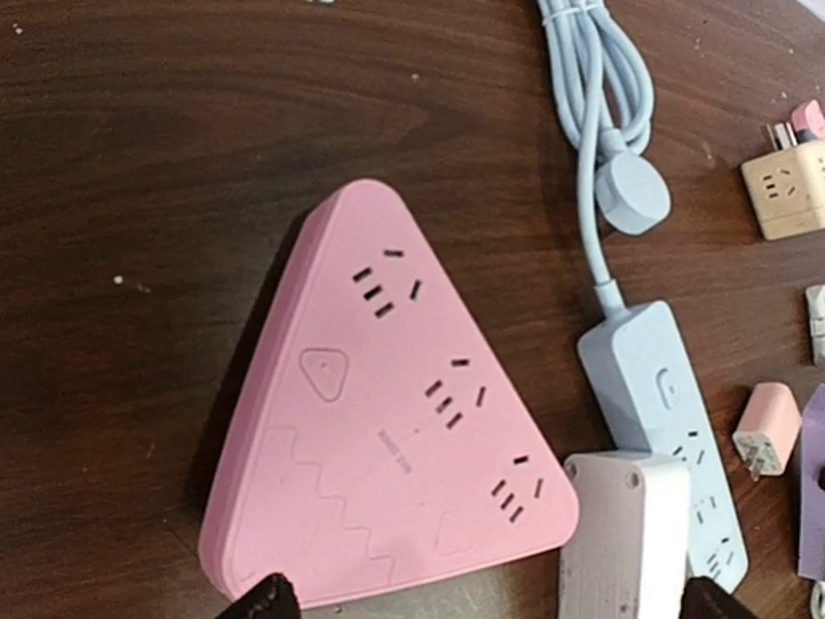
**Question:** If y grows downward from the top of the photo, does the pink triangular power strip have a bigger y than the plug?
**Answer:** no

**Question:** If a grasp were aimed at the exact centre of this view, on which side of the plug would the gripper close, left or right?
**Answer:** left

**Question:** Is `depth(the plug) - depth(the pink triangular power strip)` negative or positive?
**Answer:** positive

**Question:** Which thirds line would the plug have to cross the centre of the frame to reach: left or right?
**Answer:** left

